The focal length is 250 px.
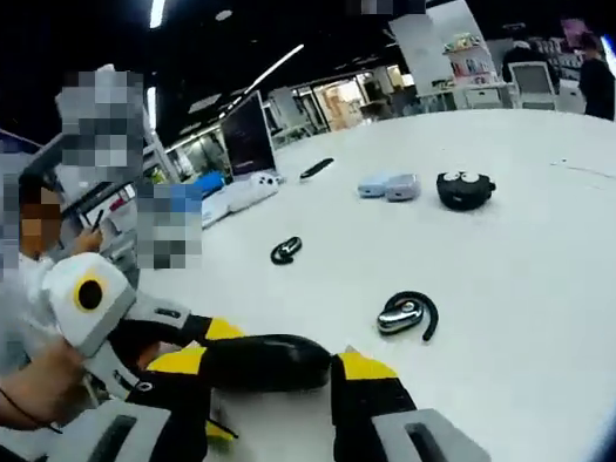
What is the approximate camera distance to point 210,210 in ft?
2.100

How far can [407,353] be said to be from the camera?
13.3 centimetres

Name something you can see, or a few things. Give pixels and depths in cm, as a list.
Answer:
- case (262, 362): 10.9 cm

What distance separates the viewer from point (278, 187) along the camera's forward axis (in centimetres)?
63.2

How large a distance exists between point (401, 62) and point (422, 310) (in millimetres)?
6116

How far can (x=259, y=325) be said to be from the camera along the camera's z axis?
0.673ft

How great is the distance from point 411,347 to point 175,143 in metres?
6.473

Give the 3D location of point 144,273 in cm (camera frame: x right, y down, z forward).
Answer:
(-35.5, 9.4, 45.3)

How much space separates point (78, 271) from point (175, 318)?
8.6 cm

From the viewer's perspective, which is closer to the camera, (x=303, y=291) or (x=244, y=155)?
(x=303, y=291)

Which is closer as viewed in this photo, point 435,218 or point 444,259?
point 444,259

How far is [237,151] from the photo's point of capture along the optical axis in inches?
30.96

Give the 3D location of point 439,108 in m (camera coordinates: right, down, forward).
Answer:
(2.087, -1.873, 3.106)

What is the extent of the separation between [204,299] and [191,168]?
240.55 inches

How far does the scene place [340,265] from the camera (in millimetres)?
243

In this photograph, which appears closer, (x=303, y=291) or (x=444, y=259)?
(x=444, y=259)

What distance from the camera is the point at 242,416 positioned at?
0.125 meters

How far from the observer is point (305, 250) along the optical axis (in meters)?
0.294
